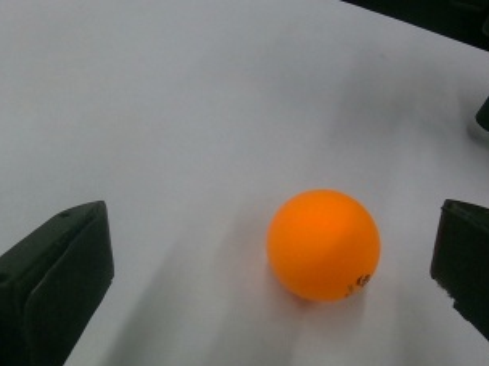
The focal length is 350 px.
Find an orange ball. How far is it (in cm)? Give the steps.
Position in the image: (324, 235)
Edges: (267, 245), (378, 245)
Apparent size = 378 − 267 = 111 px
Real size ≈ 3.7 cm
Depth = focal length × real size ÷ apparent size = 350 × 3.7 ÷ 111 = 11.7 cm
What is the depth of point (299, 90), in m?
0.229
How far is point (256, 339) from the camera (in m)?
0.123
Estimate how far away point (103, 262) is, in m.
0.084
